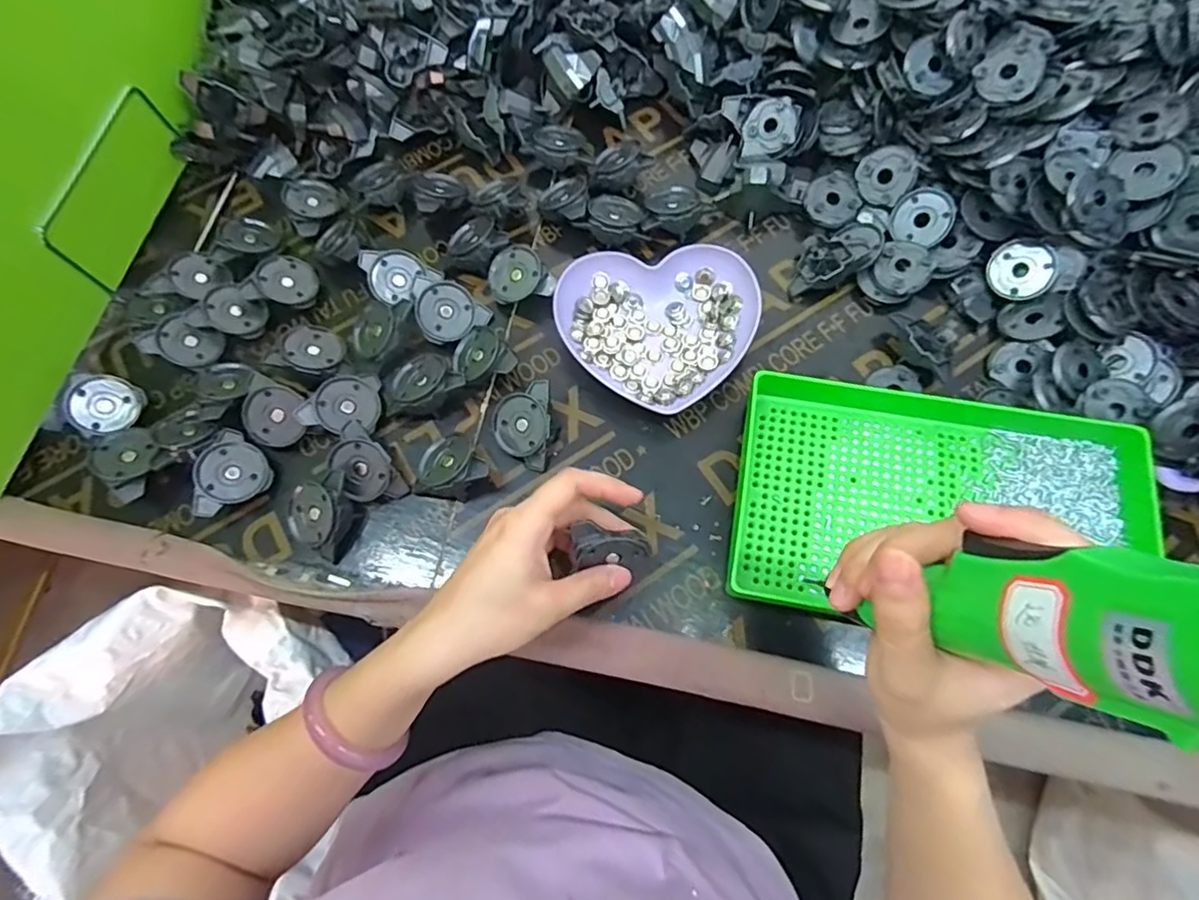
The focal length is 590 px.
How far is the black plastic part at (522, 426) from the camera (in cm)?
42.7
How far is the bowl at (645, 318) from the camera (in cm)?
45.3
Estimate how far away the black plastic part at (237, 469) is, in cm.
41.9
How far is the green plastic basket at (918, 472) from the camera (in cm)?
38.7
